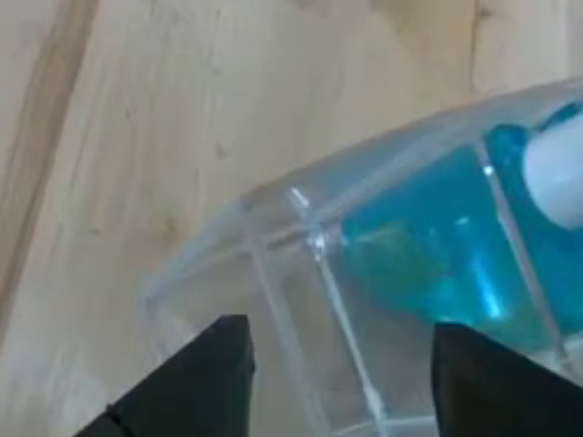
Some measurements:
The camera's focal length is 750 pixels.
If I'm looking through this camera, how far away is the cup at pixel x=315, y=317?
It's roughly 21.9 centimetres from the lens.
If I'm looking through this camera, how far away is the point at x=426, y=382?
It's roughly 22.8 centimetres from the lens.
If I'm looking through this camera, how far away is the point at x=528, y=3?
It's roughly 30.0 centimetres from the lens.
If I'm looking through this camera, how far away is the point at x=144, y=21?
It's roughly 22.2 centimetres from the lens.
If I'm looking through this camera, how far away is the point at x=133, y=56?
It's roughly 21.7 centimetres from the lens.
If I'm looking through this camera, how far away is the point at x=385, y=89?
It's roughly 25.5 centimetres from the lens.
